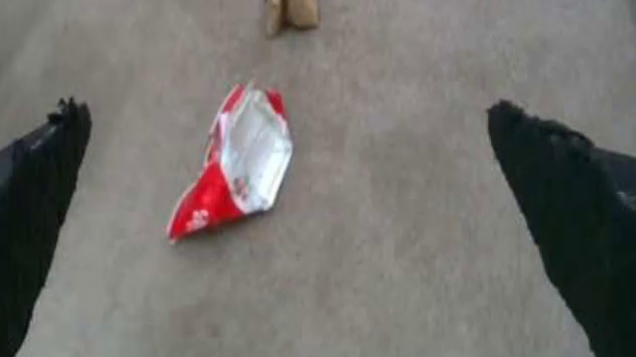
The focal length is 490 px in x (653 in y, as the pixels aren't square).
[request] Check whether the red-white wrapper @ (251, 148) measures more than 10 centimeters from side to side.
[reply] Nope
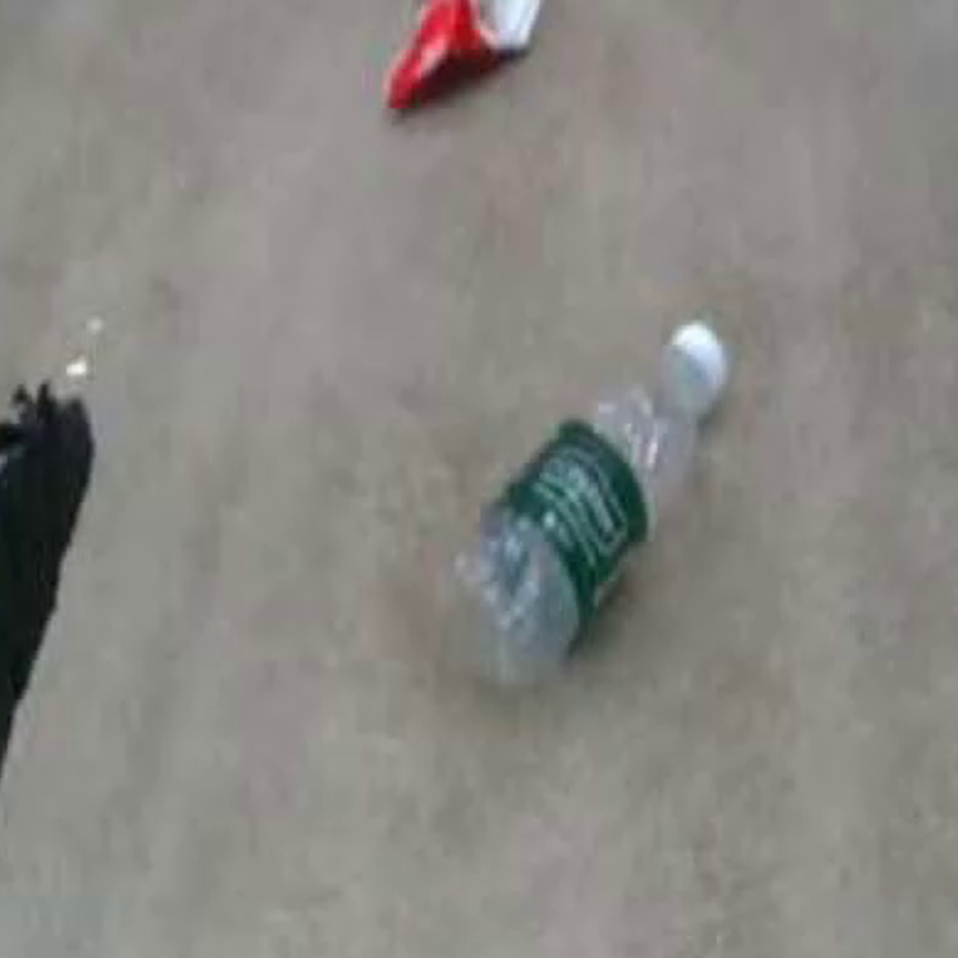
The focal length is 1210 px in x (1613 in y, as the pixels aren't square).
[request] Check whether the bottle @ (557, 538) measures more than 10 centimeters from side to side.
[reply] Nope
